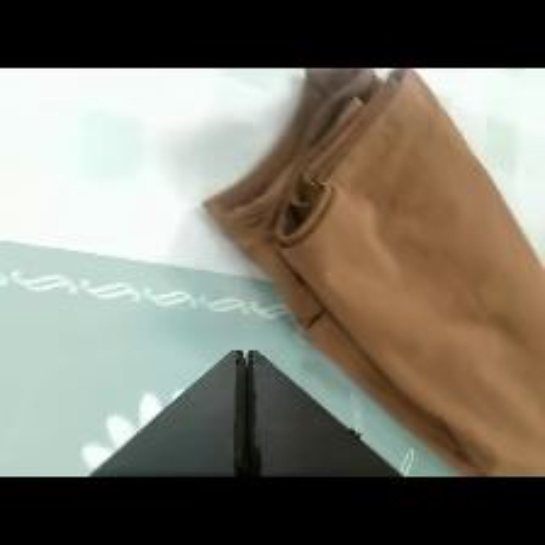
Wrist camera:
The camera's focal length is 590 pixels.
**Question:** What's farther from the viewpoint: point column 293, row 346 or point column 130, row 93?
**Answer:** point column 293, row 346

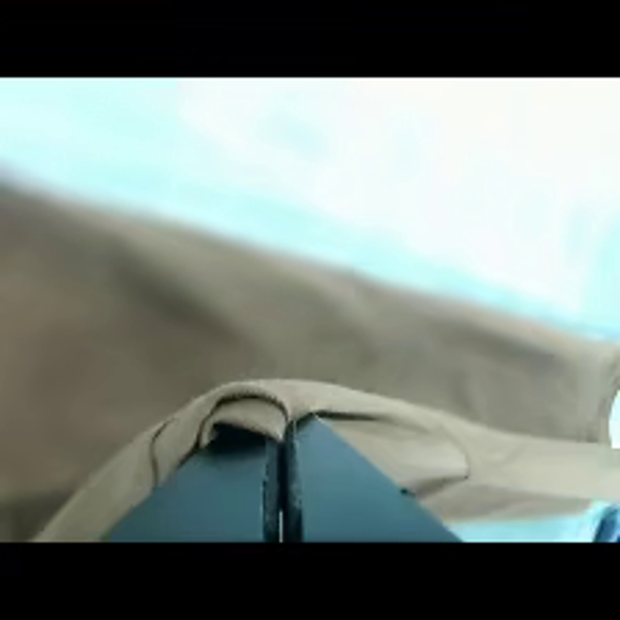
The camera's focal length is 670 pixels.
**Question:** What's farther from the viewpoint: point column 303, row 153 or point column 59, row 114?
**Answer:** point column 303, row 153

